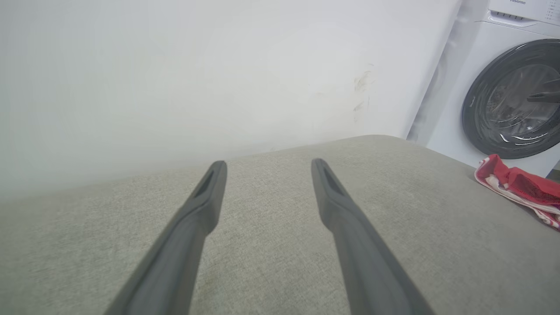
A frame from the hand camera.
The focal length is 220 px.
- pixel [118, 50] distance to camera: 0.339 m
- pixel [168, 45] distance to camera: 0.375 m
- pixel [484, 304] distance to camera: 0.165 m
